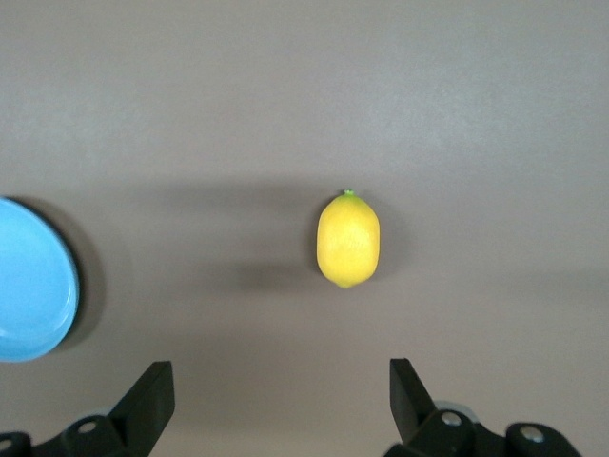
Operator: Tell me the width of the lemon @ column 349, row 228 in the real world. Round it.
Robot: 0.06 meters
